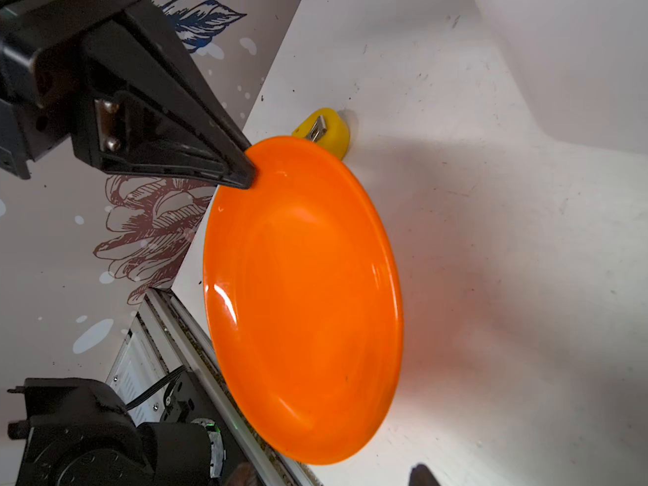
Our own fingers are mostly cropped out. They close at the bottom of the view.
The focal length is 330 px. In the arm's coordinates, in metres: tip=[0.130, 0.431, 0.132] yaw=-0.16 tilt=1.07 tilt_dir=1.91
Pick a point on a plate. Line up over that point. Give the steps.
Plate: pixel (301, 277)
Where the gripper would land: (475, 463)
Offset right in the picture ≈ -0.046 m
Offset up in the picture ≈ 0.086 m
Picture right, in the arm's axes = (cos(yaw), sin(yaw)) = (cos(-0.16), sin(-0.16)) = (0.987, -0.159)
Picture up, in the arm's axes = (-sin(yaw), cos(yaw)) = (0.159, 0.987)
Move = offset right × picture right + offset up × picture up = -0.046 × (0.987, -0.159) + 0.086 × (0.159, 0.987) = (-0.032, 0.092) m
Target = tip + move = (0.130, 0.431) + (-0.032, 0.092) = (0.098, 0.523) m
Length of the move = √((-0.032)² + 0.092²) = 0.097 m
Already lined up (within 0.02 m)? 0.097 ≥ 0.02, so no
